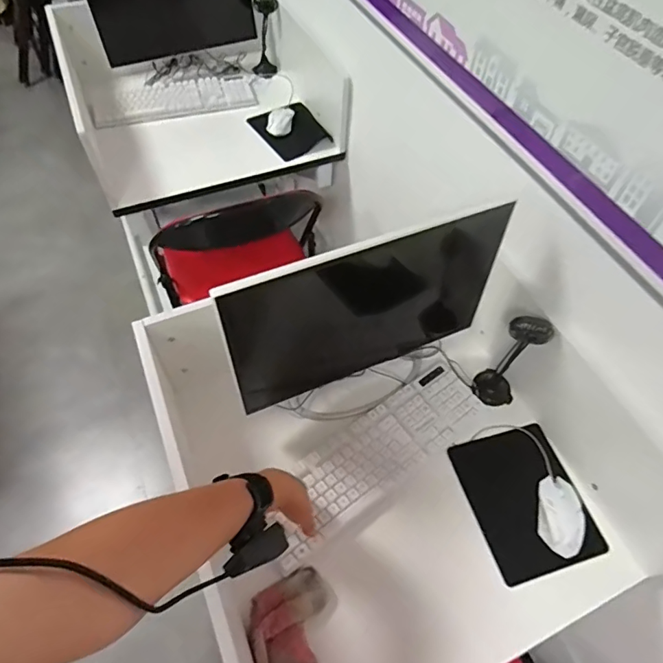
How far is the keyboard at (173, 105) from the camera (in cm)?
125.2
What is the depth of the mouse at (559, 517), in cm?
77.6
